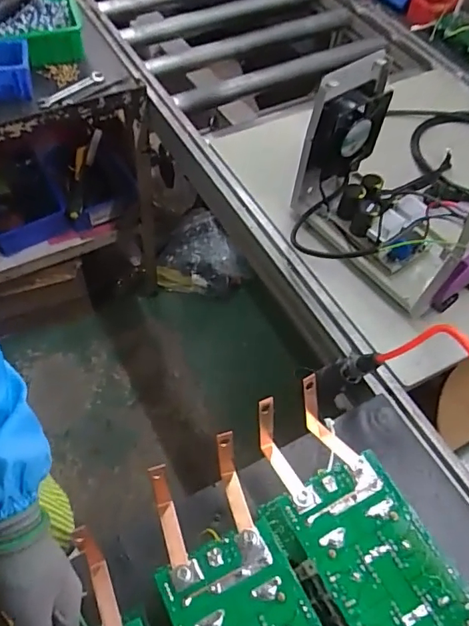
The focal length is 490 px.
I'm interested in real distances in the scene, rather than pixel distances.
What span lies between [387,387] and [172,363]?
0.87 meters

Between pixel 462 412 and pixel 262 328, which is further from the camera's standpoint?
pixel 262 328

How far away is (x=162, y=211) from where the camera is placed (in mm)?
1607

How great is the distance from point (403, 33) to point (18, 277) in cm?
112.1

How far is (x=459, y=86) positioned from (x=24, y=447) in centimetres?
115.5

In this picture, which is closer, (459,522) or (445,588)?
(445,588)

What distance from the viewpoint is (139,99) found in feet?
3.41

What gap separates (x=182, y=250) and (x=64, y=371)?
54.3cm

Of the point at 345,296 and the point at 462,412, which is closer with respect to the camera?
the point at 345,296

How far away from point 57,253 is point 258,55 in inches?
28.64

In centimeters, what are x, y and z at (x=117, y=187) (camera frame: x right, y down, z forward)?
(-31.9, -33.7, 131.3)

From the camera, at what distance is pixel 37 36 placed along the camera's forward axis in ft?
3.34

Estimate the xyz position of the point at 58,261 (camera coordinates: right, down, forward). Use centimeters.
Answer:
(-47.5, -13.9, 129.0)

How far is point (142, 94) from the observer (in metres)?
1.04

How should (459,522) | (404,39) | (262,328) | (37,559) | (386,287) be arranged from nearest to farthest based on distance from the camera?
(37,559), (459,522), (386,287), (404,39), (262,328)

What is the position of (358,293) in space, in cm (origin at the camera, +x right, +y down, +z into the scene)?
(19.4, -2.9, 79.5)

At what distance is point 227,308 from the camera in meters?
1.60

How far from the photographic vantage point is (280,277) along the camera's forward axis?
32.14 inches

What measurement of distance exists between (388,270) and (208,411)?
0.76 m

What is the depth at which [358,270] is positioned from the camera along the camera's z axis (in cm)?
79.7

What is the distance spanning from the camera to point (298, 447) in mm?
635

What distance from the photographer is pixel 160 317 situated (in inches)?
64.55

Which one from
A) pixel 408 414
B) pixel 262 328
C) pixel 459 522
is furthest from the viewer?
pixel 262 328
